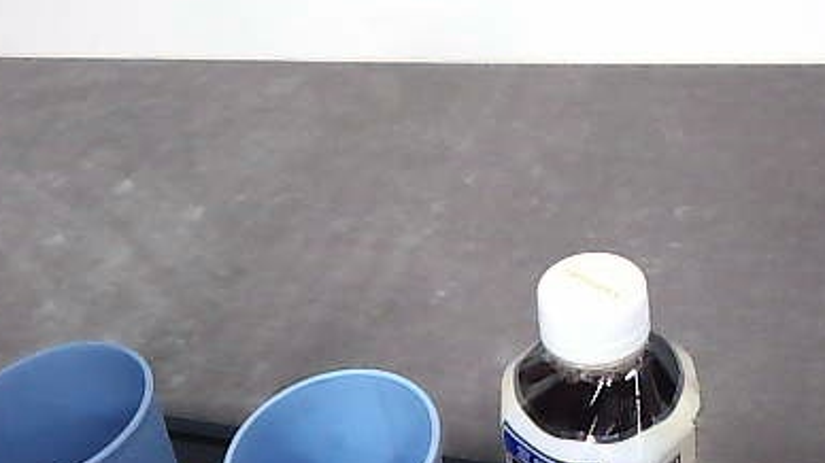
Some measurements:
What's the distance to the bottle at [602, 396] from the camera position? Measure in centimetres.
26.9

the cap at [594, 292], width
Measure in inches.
1.2

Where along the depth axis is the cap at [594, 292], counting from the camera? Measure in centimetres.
26.3

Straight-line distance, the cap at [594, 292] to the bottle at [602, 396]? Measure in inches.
1.2

